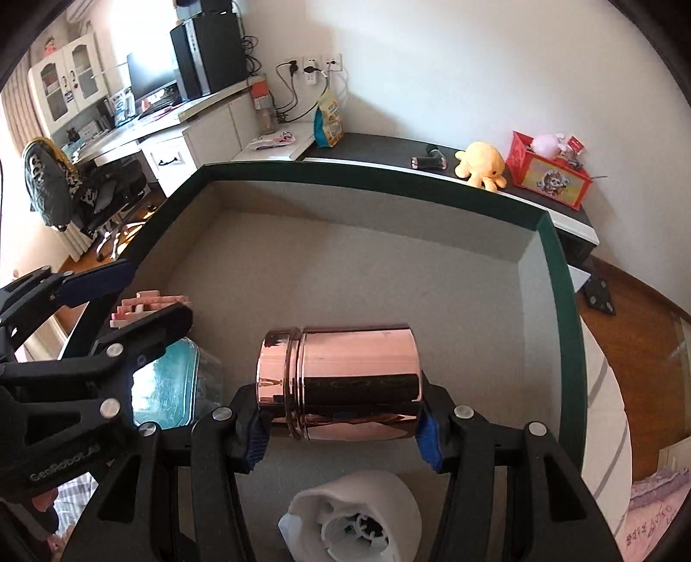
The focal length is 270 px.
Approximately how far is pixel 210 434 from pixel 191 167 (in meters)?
1.016

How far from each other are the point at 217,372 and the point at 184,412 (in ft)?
0.126

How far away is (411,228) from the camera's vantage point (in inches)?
7.53

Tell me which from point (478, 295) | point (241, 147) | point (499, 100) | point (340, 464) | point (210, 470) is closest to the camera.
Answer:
point (210, 470)

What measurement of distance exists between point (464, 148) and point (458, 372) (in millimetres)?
1143

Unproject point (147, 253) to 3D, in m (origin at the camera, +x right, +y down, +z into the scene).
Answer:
(-0.148, -0.032, 0.163)

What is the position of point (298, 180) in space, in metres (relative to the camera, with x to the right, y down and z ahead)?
(-0.032, -0.087, 0.188)

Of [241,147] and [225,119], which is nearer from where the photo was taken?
[225,119]

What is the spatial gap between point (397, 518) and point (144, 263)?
8.59 inches

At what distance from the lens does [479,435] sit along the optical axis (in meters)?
0.064

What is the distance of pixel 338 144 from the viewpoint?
0.974 m

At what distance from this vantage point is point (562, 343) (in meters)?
0.098

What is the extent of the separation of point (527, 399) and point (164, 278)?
0.878 feet

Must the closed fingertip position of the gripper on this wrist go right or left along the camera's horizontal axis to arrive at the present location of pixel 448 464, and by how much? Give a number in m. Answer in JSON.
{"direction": "right", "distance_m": 0.030}

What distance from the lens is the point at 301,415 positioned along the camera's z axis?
7.7 cm

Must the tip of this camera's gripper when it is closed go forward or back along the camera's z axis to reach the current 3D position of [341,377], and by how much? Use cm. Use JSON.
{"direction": "back", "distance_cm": 5.1}

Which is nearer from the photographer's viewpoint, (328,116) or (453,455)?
(453,455)

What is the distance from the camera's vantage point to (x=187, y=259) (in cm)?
19.9

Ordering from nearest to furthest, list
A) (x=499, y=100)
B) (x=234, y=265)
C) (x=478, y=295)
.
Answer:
(x=478, y=295)
(x=234, y=265)
(x=499, y=100)

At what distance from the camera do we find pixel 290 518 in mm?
68

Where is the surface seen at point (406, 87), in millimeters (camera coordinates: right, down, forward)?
(264, -834, 800)

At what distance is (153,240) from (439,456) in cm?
22.1

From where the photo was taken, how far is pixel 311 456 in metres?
0.119

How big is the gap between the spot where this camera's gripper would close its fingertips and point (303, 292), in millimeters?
66

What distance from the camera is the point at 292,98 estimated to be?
948 millimetres

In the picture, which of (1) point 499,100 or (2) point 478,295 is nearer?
(2) point 478,295

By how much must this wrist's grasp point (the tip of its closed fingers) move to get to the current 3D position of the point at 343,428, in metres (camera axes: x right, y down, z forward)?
(0.000, 0.008, -0.048)
